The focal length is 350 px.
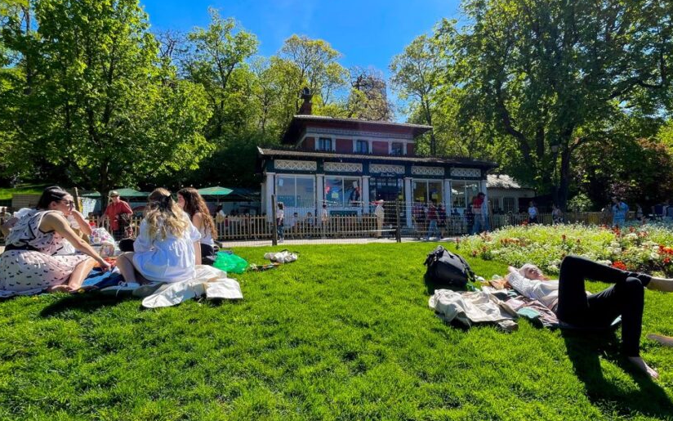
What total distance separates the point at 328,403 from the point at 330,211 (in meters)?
17.7

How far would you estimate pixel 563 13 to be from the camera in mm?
19230

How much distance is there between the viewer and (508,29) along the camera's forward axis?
22.1 metres

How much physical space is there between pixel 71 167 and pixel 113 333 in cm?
1876

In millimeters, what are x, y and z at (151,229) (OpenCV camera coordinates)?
(-2562, 264, 5038)

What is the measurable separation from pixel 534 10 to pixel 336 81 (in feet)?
78.6

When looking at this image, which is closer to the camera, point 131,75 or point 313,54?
point 131,75

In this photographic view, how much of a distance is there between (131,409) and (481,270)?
263 inches

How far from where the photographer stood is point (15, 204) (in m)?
23.8

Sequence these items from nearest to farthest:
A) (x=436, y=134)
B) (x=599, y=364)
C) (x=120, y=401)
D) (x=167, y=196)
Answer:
(x=120, y=401) → (x=599, y=364) → (x=167, y=196) → (x=436, y=134)

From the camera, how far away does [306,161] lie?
826 inches

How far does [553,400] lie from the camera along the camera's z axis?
3.04 metres

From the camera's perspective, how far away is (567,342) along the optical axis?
3882 millimetres

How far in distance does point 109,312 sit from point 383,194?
19.0m

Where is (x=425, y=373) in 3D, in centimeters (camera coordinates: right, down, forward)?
(88, 161, 341)

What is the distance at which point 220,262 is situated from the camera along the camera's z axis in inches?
260

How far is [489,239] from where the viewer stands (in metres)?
10.3

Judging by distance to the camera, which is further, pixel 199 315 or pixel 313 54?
pixel 313 54

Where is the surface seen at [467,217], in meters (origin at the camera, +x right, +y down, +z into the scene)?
(7.84, 0.39, 20.57)

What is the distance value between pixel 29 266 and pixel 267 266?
3414mm

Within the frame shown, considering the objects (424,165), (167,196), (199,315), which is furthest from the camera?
(424,165)

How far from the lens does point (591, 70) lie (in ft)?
61.5

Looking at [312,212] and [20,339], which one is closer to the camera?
[20,339]
